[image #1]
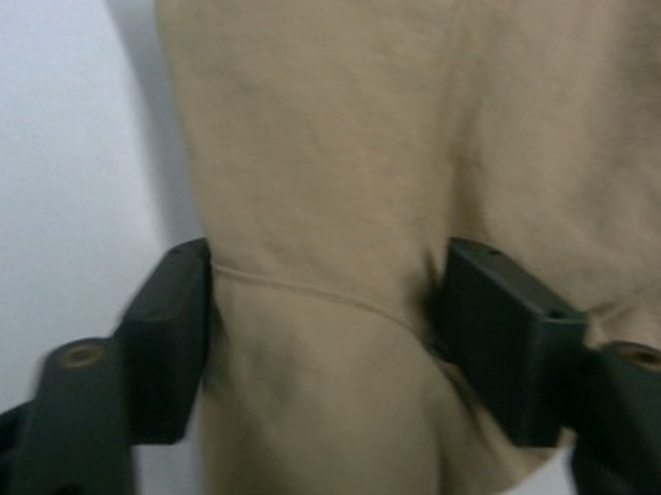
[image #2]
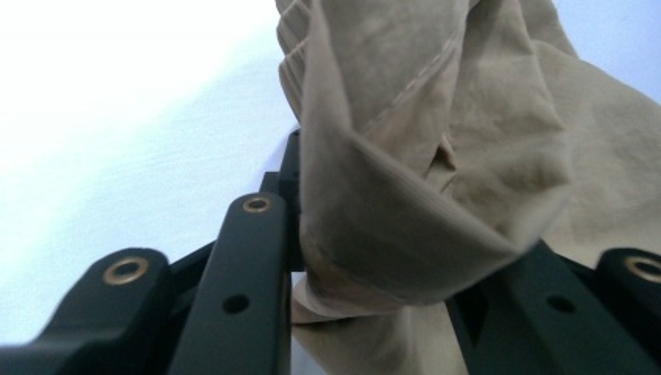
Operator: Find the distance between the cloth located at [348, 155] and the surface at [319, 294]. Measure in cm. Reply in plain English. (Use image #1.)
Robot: Roughly 2.9 cm in a straight line.
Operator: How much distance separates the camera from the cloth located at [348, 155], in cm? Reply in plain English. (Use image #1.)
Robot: Roughly 9.4 cm from the viewpoint.
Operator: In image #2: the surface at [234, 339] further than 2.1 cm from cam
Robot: Yes
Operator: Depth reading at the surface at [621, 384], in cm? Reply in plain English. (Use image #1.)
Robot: About 6.3 cm.
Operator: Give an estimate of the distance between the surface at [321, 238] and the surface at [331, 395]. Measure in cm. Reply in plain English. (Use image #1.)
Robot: Roughly 3.0 cm.
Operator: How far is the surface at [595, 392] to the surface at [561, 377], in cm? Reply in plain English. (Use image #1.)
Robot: Around 0.6 cm, point to point.
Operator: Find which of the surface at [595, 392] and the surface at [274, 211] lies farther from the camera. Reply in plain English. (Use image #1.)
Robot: Farther: the surface at [274, 211]
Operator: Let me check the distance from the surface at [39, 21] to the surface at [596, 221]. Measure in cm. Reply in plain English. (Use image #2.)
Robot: I get 32.8 cm.
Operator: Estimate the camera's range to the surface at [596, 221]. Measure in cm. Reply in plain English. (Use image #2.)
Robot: 18.9 cm or so.
